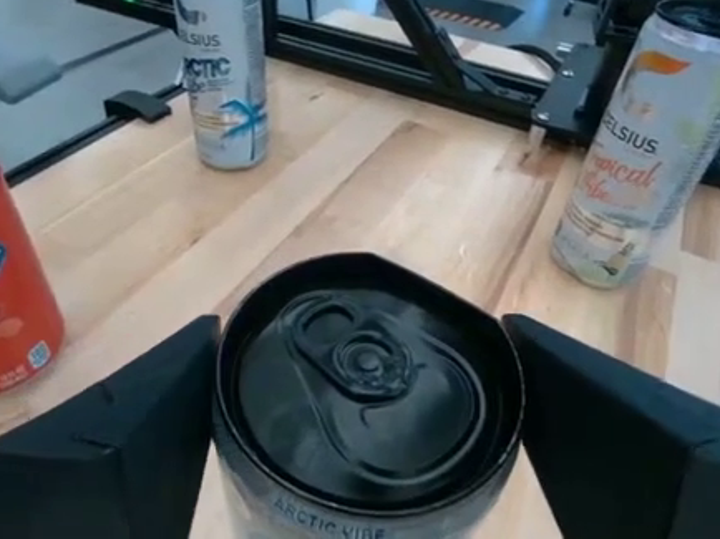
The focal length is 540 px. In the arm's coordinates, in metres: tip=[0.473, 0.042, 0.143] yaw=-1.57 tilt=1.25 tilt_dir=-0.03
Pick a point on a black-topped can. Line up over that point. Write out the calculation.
Black-topped can: pixel (362, 377)
Spot straight below the gripper: (371, 334)
Error right in the image ≈ -0.004 m
Error up in the image ≈ -0.015 m
Image right, in the arm's axes = (cos(yaw), sin(yaw)) = (cos(-1.57), sin(-1.57)) = (0.001, -1.000)
Image up, in the arm's axes = (-sin(yaw), cos(yaw)) = (1.000, 0.001)
Move = error right × image right + error up × image up = -0.004 × (0.001, -1.000) + (-0.015) × (1.000, 0.001) = (-0.015, 0.004) m
Goal = tip + move = (0.473, 0.042) + (-0.015, 0.004) = (0.458, 0.046) m
Distance to move = √((-0.015)² + 0.004²) = 0.016 m
Lined up already (within 0.02 m)? 0.016 < 0.02, so yes
